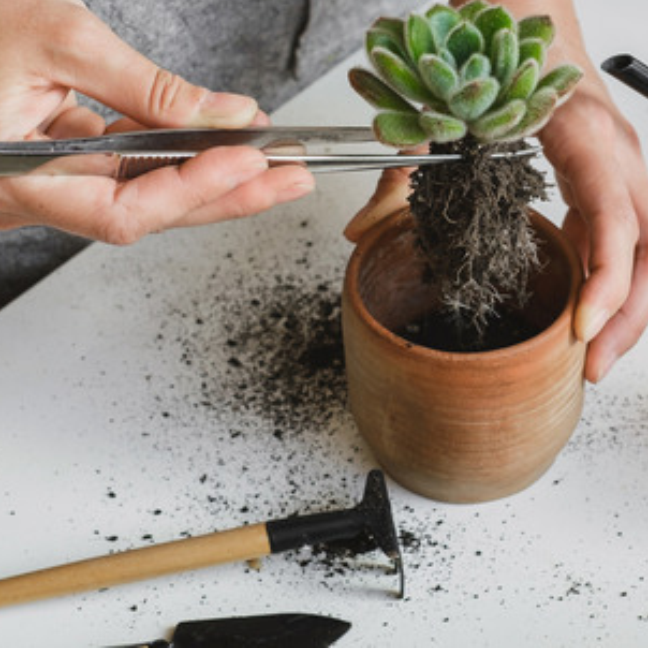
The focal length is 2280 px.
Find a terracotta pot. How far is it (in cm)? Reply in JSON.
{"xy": [460, 389], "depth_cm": 87.3}
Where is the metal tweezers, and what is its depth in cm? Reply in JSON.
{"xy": [170, 153], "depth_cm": 86.7}
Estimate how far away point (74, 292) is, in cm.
102.4
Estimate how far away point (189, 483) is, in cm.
94.1
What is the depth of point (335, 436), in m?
0.961
